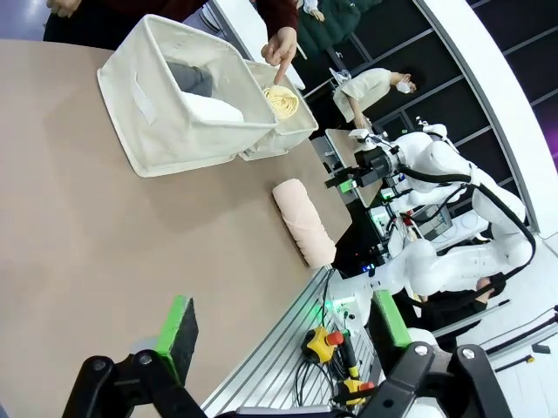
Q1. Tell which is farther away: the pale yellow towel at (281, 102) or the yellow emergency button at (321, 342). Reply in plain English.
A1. The yellow emergency button is the more distant one.

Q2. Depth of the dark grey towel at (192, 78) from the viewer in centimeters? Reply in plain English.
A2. Estimated at 54.0 cm.

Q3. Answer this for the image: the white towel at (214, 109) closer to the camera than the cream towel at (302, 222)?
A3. Yes

